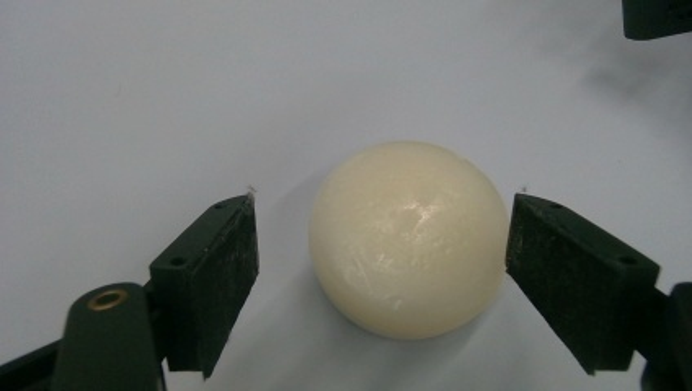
What's the range from the camera to the point at column 552, row 98? Give it in millimeters.
186

How far is the point at column 532, row 52 from me, looking through this camera? Give it in millimeters.
204

What's the range from the camera to the point at column 92, row 258? Give it in millimeters.
142

Estimate the true distance between the point at column 643, row 176 and the point at column 92, row 258. Give it in millimeters.
242

I'm wondering how far the point at column 80, row 284 is from the point at column 532, row 52. Give it in millimeters.
251

